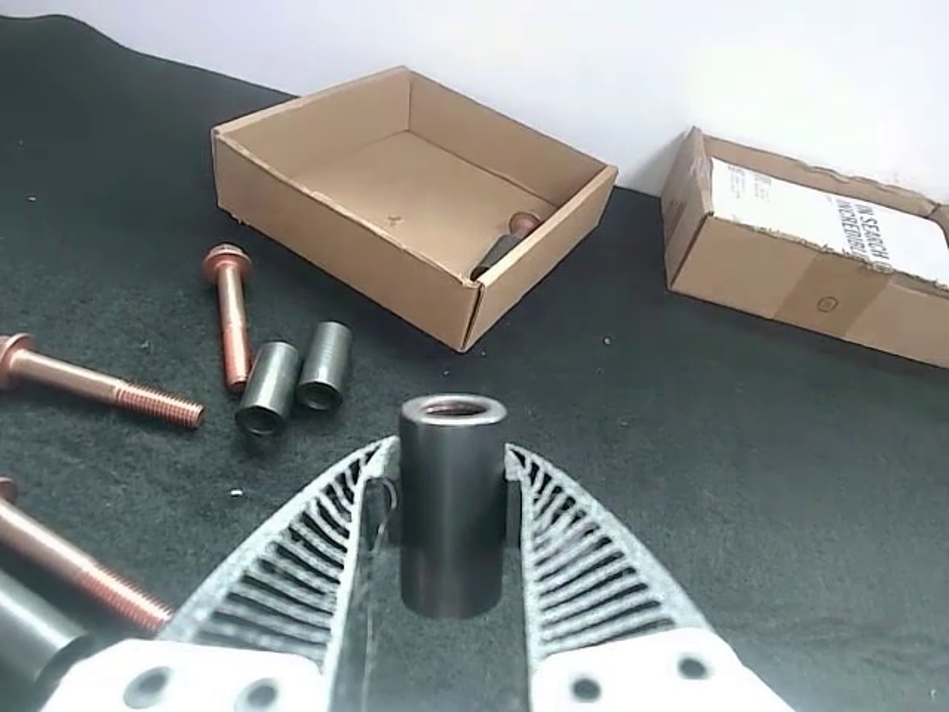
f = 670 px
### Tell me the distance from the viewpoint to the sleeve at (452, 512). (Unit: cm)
11.7 cm

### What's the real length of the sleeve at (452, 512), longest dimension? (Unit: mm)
40 mm

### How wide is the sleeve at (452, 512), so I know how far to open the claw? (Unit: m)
0.020 m

